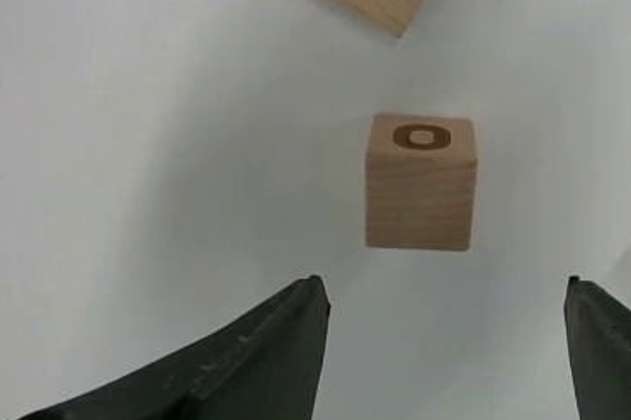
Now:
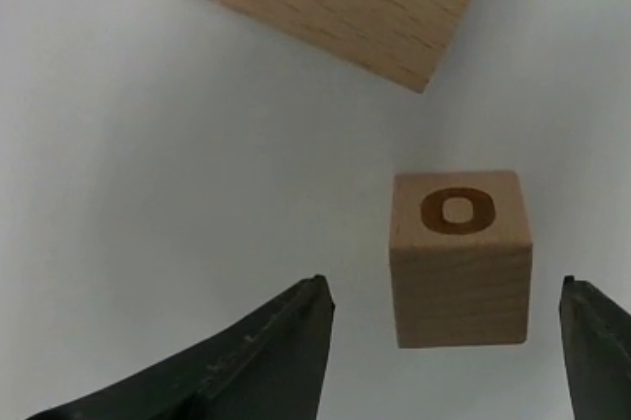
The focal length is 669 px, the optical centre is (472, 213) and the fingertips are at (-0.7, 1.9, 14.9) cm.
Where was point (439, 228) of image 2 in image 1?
[405, 145]
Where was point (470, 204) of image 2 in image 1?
[432, 134]
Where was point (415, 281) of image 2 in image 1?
[382, 185]
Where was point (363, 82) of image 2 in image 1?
[357, 32]
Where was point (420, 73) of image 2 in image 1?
[401, 21]
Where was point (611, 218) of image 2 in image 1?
[552, 171]
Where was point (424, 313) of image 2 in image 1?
[387, 215]
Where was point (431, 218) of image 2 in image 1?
[400, 139]
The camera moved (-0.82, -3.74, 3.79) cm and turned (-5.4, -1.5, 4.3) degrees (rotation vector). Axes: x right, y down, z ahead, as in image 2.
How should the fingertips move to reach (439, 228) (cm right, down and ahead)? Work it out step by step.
Match in image 1: (405, 145)
Lens distortion: small
With the camera's turn undone = (405, 145) rotated by (5.4, 1.5, -4.3) degrees = (414, 85)
Shift in y = 85 - 228 = -143 px
Pixels from centre = 85 - 213 = -128 px
Depth = (focal length * move down - pixels from centre * move ahead) / shift = (669 * (-3.74) - (-128) * 3.79) / (-143) = (-2502.06 - (-485.12)) / (-143) = -2016.94 / (-143) = 14.1 cm
Right of the camera = (x - centre x) * depth / focal length = (439 - 472) * 14.1 / 669 = -0.7 cm
Down from the camera = (y - centre y) * depth / focal length = (228 - 213) * 14.1 / 669 = 0.3 cm
From the fingertips = (right, down, depth) - fingertips = (-0.7, 0.3, 14.1) - (-0.7, 1.9, 14.9) = (0.0, -1.6, -0.8) cm
If I closed now, would that point be between the fingertips? maybe
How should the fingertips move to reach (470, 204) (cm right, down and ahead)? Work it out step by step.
Match in image 1: (432, 134)
Lens distortion: small
With the camera's turn undone = (432, 134) rotated by (5.4, 1.5, -4.3) degrees = (441, 72)
Shift in y = 72 - 204 = -132 px
Pixels from centre = 72 - 213 = -141 px
Depth = (focal length * move down - pixels from centre * move ahead) / shift = (669 * (-3.74) - (-141) * 3.79) / (-132) = (-2502.06 - (-534.39)) / (-132) = -1967.67 / (-132) = 14.9 cm
Right of the camera = (x - centre x) * depth / focal length = (470 - 472) * 14.9 / 669 = 0.0 cm
Down from the camera = (y - centre y) * depth / focal length = (204 - 213) * 14.9 / 669 = -0.2 cm
From the fingertips = (right, down, depth) - fingertips = (0.0, -0.2, 14.9) - (-0.7, 1.9, 14.9) = (0.7, -2.1, 0.0) cm
If I closed now, would that point be between the fingertips? no
